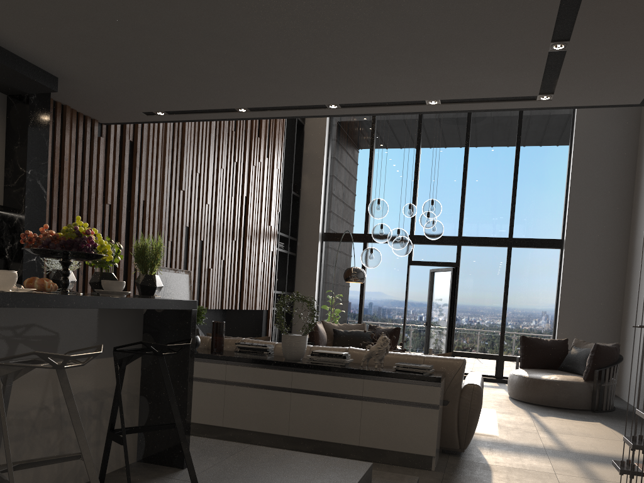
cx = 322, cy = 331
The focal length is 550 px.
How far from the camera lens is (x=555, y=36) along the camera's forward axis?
2.88m

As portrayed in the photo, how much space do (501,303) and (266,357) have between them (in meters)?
6.37

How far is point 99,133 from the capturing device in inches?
192

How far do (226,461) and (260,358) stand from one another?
1.44 meters

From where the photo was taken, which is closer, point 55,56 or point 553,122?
point 55,56

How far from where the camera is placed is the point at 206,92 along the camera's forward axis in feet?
13.1

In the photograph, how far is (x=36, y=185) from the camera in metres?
4.09

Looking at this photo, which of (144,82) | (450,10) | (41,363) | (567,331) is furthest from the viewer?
(567,331)

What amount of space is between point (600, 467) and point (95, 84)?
4870 millimetres

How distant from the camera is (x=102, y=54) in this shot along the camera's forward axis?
11.3ft

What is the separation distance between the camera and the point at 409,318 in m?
27.7

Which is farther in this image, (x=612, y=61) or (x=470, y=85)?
(x=470, y=85)

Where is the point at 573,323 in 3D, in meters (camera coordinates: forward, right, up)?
(9.15, 4.19, 0.13)

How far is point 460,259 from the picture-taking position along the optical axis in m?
9.80

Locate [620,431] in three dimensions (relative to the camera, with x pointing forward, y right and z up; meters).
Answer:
(6.01, 3.26, -1.09)

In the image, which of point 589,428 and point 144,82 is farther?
point 589,428

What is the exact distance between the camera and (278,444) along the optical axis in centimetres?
441

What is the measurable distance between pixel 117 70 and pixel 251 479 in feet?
9.31

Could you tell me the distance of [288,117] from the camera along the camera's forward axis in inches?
174

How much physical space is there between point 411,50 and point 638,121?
7.46 meters

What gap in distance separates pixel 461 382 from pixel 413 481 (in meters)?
1.23

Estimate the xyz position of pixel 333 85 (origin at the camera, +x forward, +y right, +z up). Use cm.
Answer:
(370, 8, 165)

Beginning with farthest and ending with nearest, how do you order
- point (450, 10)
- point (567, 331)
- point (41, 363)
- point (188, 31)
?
point (567, 331) > point (188, 31) > point (450, 10) > point (41, 363)
